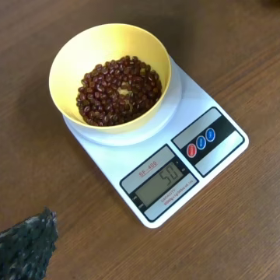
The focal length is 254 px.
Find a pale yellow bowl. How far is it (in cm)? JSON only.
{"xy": [110, 74], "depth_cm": 28.9}
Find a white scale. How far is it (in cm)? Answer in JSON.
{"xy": [184, 168], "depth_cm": 27.9}
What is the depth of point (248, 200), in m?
0.284
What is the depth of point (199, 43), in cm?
36.3
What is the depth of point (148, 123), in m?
0.270
